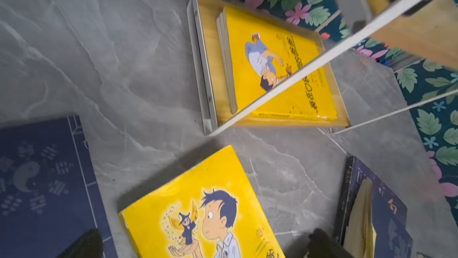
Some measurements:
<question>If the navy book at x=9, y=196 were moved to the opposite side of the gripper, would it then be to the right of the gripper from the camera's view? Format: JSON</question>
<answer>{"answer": "yes"}</answer>
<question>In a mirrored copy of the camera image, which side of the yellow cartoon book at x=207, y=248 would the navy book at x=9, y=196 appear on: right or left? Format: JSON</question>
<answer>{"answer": "right"}</answer>
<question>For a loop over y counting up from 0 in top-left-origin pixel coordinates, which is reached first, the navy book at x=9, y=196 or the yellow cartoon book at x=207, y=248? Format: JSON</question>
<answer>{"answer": "the navy book"}</answer>
